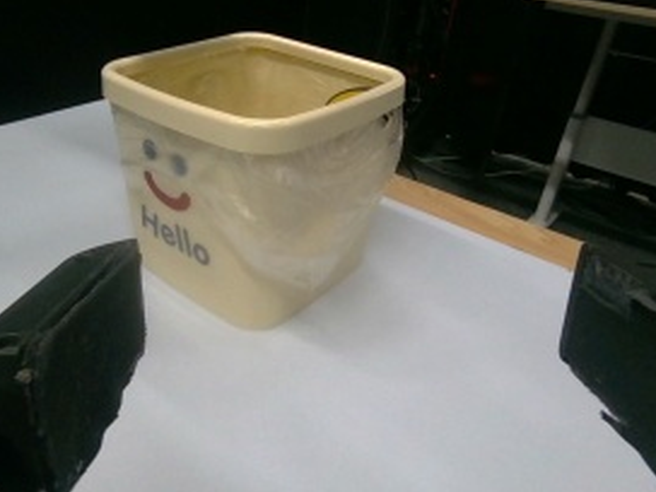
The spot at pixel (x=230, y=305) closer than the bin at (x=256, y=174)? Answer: no
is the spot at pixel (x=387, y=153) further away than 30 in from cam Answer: no
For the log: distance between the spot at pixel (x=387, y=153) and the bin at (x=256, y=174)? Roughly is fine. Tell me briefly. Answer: Straight line: 4 in.
